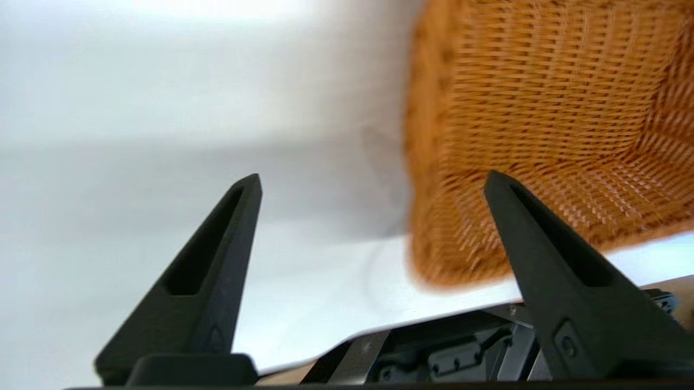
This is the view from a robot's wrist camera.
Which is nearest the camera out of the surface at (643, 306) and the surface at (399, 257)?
The surface at (643, 306)
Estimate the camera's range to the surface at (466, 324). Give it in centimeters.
Roughly 44.1 cm
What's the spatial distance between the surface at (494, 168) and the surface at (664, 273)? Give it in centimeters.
Roughly 41.2 cm
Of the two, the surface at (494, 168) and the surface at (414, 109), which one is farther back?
The surface at (494, 168)
